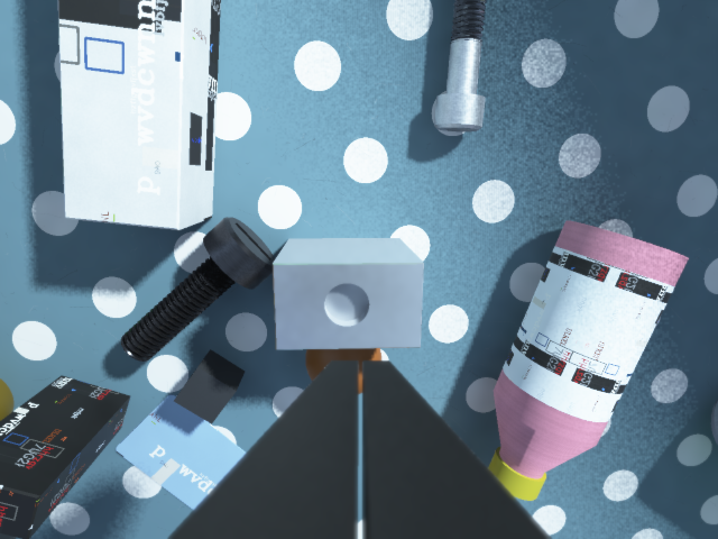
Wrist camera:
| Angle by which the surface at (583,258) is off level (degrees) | 60 |
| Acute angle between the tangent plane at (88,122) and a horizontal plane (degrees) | 0 |
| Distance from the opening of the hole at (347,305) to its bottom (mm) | 7 |
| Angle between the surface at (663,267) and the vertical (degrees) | 81 |
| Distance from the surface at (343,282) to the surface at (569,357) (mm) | 122 |
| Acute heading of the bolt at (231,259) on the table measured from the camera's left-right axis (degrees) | 41 |
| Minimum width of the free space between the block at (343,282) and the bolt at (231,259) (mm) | 6 |
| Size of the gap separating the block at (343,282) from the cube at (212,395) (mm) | 52 |
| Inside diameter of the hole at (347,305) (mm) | 19 |
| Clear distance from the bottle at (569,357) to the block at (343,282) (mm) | 66 |
